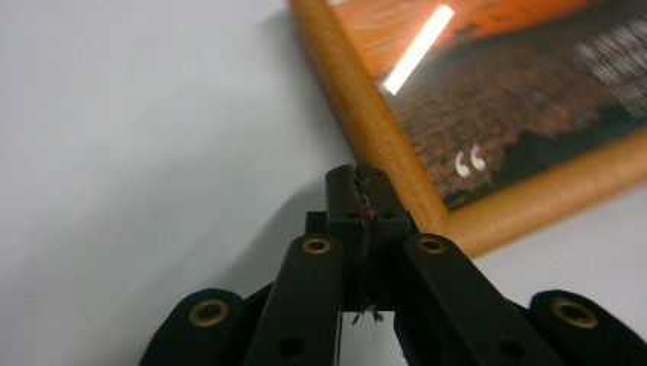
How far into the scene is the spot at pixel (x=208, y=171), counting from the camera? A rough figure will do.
16 cm
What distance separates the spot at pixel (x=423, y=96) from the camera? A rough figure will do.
15 cm
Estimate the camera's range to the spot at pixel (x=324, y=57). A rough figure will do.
15 cm
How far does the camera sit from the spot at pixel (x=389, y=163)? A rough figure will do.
12 cm
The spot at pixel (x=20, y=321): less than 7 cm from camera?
no
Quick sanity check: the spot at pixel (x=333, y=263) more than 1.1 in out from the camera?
yes
